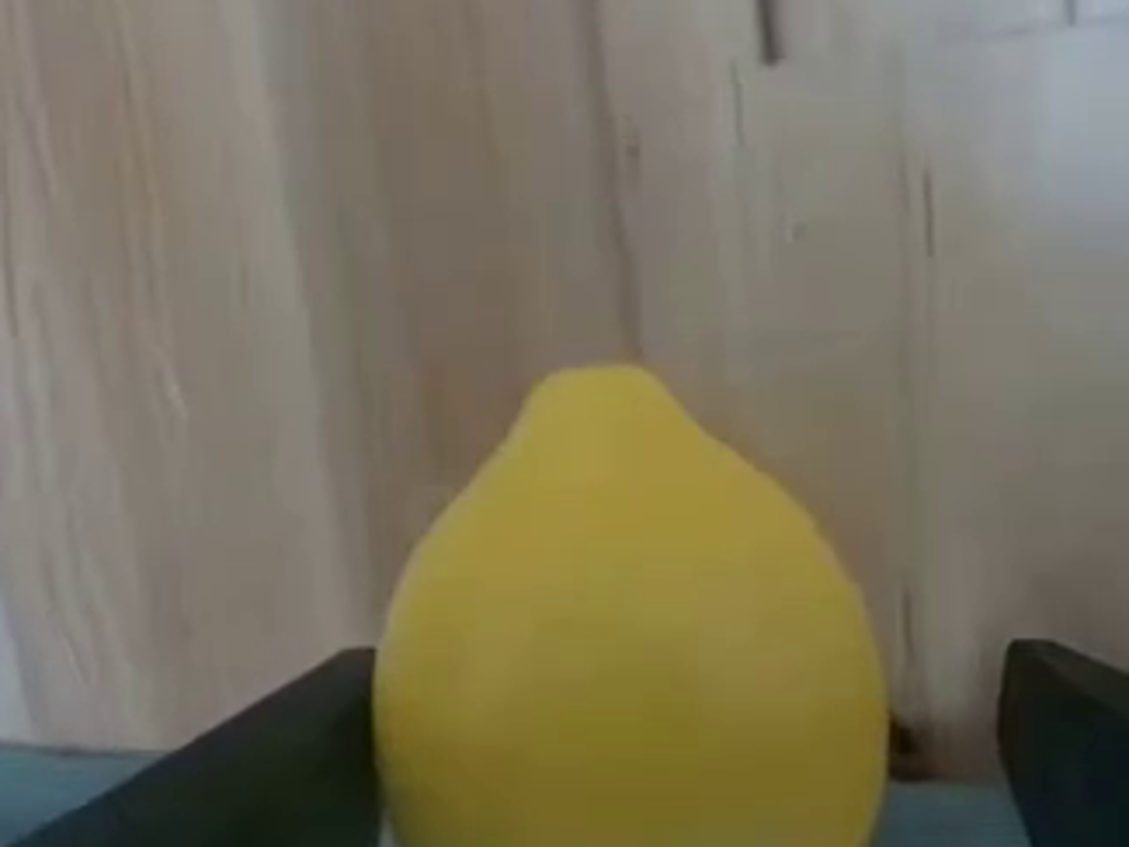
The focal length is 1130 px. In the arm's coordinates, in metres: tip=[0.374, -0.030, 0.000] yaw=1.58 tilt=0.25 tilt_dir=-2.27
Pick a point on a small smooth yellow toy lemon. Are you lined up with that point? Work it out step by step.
Small smooth yellow toy lemon: pixel (633, 706)
Going straight down, the gripper lands at: (702, 682)
Offset right in the image ≈ -0.003 m
Offset up in the image ≈ 0.006 m (measured parallel to the ground, though from here the point appears below the landing spot)
Image right, in the arm's axes = (cos(yaw), sin(yaw)) = (cos(1.58), sin(1.58)) = (-0.009, 1.000)
Image up, in the arm's axes = (-sin(yaw), cos(yaw)) = (-1.000, -0.009)
Move = offset right × image right + offset up × image up = -0.003 × (-0.009, 1.000) + 0.006 × (-1.000, -0.009) = (-0.006, -0.003) m
Goal = tip + move = (0.374, -0.030) + (-0.006, -0.003) = (0.368, -0.033) m
Distance to move = √((-0.006)² + (-0.003)²) = 0.007 m
Lined up (within 0.02 m)? 0.007 < 0.02, so yes
